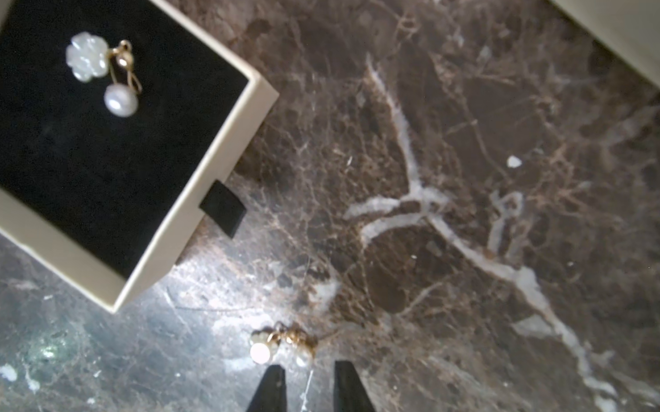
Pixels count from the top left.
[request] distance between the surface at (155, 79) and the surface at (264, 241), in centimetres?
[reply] about 5.9 cm
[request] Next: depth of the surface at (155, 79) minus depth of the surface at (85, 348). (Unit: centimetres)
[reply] about -4.0 cm
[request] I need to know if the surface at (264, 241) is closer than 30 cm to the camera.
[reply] yes
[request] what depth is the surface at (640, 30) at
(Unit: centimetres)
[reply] about 8.5 cm
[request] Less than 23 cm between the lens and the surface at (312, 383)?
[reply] yes
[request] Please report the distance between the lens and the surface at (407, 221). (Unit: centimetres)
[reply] about 10.7 cm
